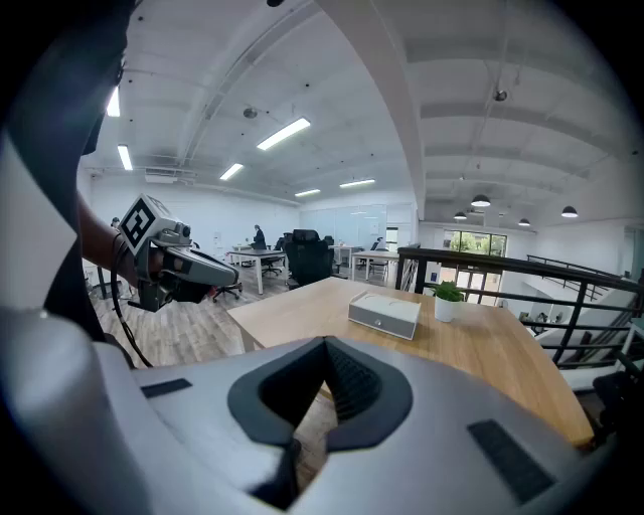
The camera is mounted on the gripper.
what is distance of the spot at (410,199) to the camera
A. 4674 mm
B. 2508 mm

A

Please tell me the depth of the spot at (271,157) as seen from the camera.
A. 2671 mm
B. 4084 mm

B

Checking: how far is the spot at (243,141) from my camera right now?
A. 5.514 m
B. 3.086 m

B

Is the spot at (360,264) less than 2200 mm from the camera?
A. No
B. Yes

A

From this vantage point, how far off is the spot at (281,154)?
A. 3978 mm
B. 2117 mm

A

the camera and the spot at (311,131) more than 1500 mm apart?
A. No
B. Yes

B

